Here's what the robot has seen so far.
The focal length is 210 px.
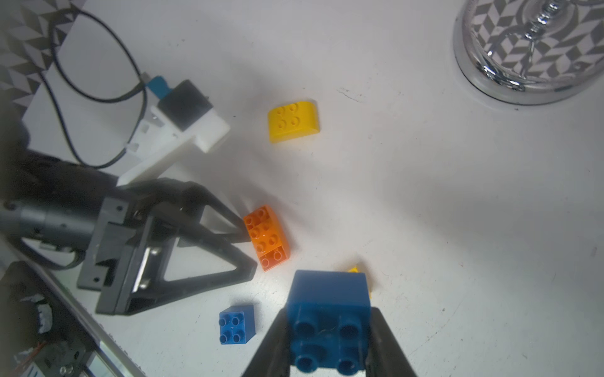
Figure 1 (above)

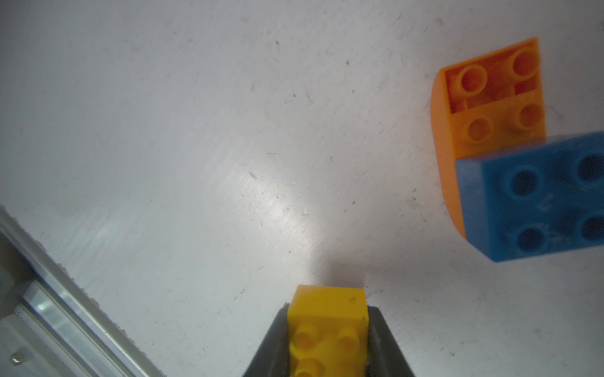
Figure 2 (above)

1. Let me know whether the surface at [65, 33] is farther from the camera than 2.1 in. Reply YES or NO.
YES
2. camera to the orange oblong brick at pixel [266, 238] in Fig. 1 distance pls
approximately 9.1 in
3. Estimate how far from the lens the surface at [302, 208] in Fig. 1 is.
approximately 9.5 in
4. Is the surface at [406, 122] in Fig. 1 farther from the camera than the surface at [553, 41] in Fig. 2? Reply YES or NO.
YES
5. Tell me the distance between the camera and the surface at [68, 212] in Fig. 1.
approximately 5.2 in
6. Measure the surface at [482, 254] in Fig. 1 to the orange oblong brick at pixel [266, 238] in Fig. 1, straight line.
approximately 8.2 in
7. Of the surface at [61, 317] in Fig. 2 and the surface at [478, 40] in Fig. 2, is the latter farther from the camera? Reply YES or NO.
NO
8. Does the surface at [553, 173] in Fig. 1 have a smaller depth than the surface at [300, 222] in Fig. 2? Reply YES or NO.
NO
